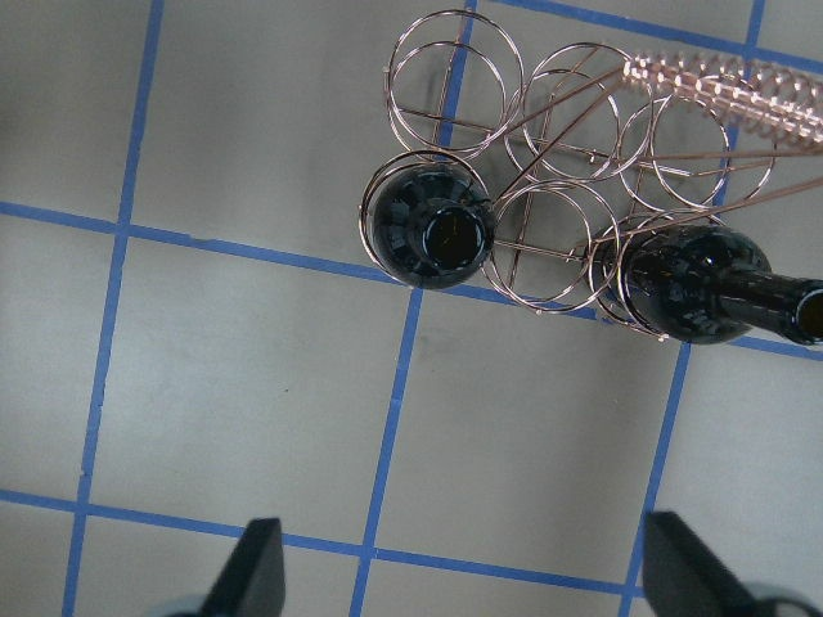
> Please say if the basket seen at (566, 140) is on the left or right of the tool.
right
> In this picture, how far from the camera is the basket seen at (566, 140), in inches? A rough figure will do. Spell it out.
nineteen inches
